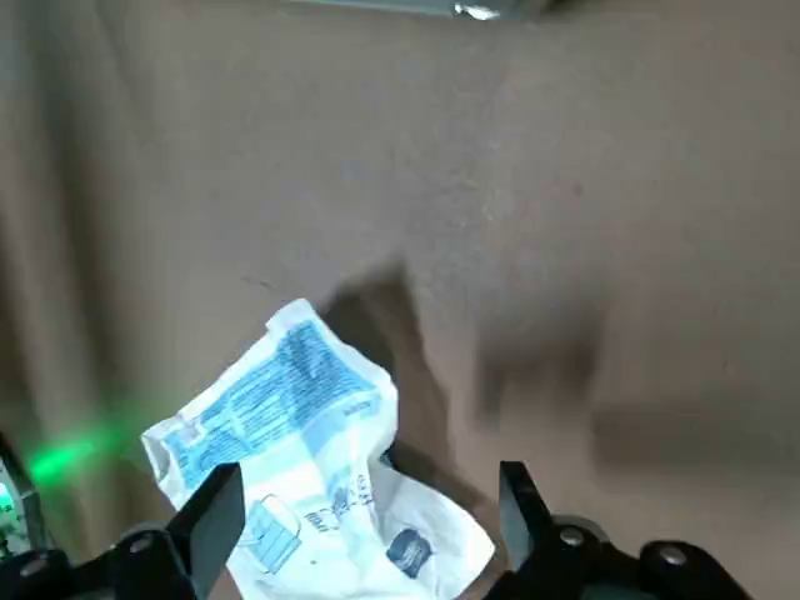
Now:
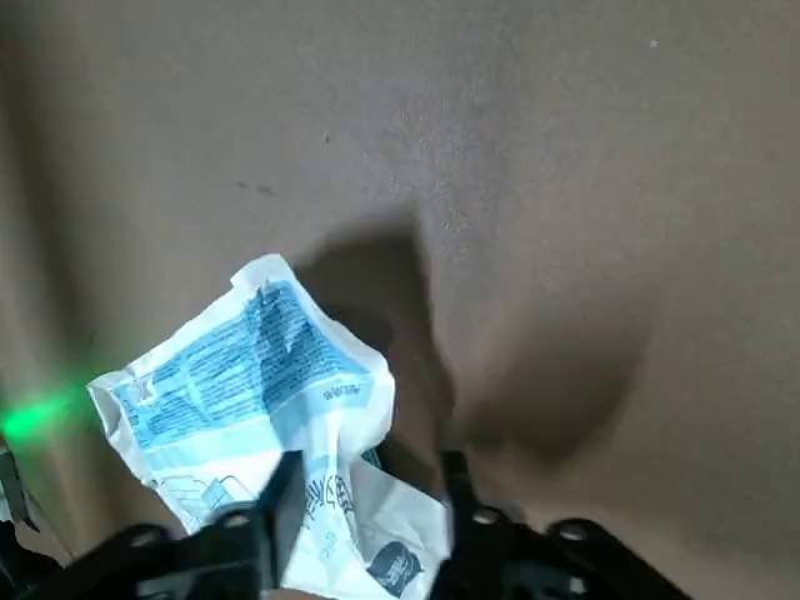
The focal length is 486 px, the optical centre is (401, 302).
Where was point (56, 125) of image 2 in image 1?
[109, 227]
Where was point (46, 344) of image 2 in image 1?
[82, 395]
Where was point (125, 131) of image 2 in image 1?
[164, 237]
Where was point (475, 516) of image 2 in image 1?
on the gripper
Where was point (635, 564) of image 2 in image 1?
on the gripper
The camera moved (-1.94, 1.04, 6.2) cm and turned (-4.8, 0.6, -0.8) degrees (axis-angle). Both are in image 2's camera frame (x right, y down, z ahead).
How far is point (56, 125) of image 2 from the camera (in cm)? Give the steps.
Match in image 1: (109, 227)
Lens distortion: small
With the camera's turn undone = (109, 227) rotated by (4.8, -0.6, 0.8) degrees = (98, 180)
Shift in y = 180 − 125 = 55 px
Pixels from centre = 180 − 302 = -122 px
Depth = (focal length × move down − pixels from centre × move ahead) ÷ shift = (486 × 1.04 − (-122) × 6.2) ÷ 55 = (505.44 − (-756.4)) ÷ 55 = 1261.84 ÷ 55 = 22.9 cm
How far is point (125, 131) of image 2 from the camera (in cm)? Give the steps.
Match in image 1: (164, 237)
Lens distortion: small
With the camera's turn undone = (164, 237) rotated by (4.8, -0.6, 0.8) degrees = (155, 191)
Shift in y = 191 − 131 = 60 px
Pixels from centre = 191 − 302 = -111 px
Depth = (focal length × move down − pixels from centre × move ahead) ÷ shift = (486 × 1.04 − (-111) × 6.2) ÷ 60 = (505.44 − (-688.2)) ÷ 60 = 1193.64 ÷ 60 = 19.9 cm
